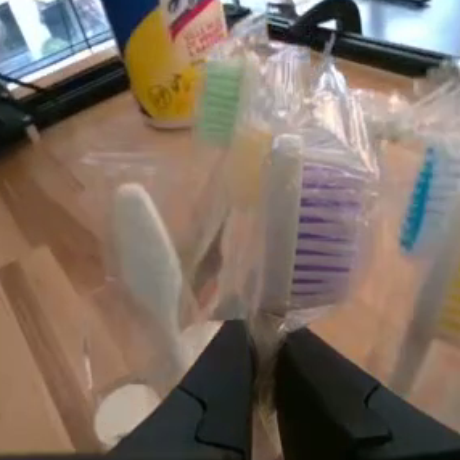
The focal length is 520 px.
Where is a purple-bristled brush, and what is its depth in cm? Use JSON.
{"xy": [316, 190], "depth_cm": 9.6}
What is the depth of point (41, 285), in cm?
38.6
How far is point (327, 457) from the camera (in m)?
0.07
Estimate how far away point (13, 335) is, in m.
0.35
